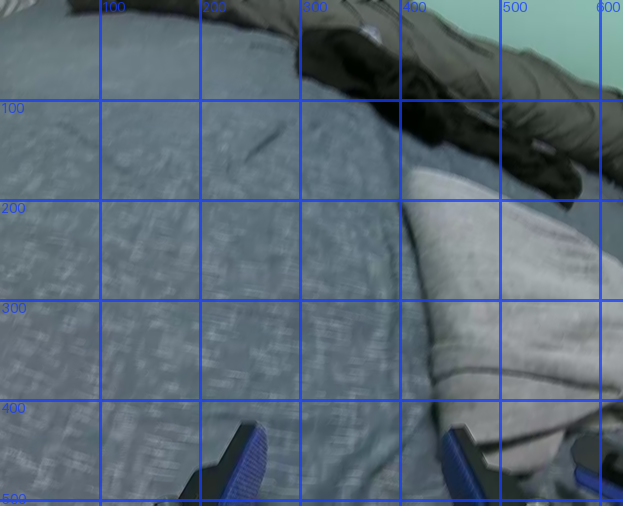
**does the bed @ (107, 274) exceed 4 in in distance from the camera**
Yes.

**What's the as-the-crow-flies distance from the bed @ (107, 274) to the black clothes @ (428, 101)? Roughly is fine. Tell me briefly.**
Looks like 19 in.

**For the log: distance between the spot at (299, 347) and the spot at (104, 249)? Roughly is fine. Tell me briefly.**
Estimated: 6 in.

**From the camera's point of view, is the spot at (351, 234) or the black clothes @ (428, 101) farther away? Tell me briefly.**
The black clothes @ (428, 101) is deeper.

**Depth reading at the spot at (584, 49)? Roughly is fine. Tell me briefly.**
Close to 38 in.

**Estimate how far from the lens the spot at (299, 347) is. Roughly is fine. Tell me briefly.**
It's roughly 9 in from the lens.

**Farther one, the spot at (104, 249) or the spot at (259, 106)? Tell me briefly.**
The spot at (259, 106) is farther.

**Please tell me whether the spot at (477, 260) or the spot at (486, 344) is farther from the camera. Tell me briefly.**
The farther one is the spot at (477, 260).

